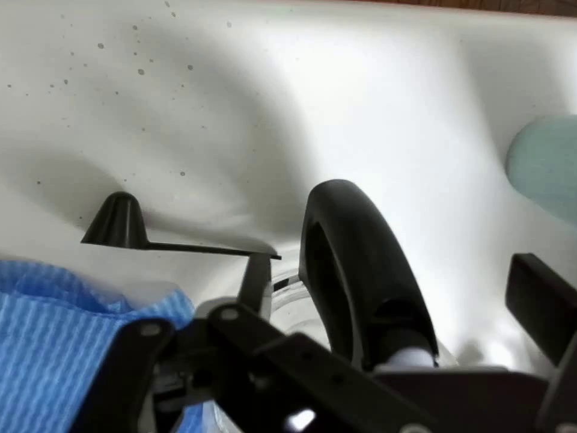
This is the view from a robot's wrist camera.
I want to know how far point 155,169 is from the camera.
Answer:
10.0 inches.
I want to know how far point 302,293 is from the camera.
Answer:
11.5 inches.
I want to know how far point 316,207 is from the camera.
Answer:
8.5 inches.
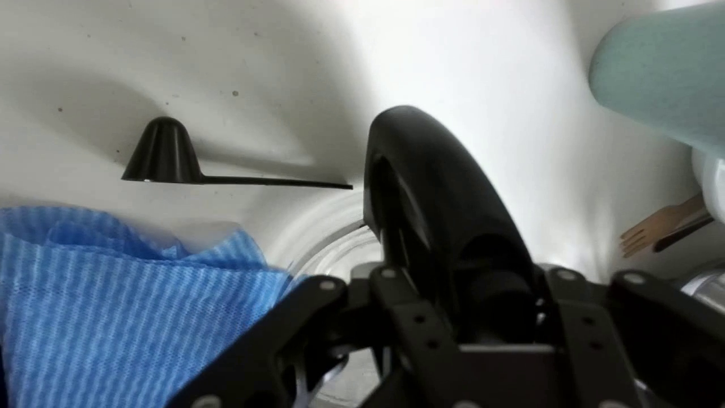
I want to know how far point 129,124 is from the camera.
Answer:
7.7 inches.
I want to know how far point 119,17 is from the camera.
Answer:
7.0 inches.
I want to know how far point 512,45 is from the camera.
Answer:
9.0 inches.
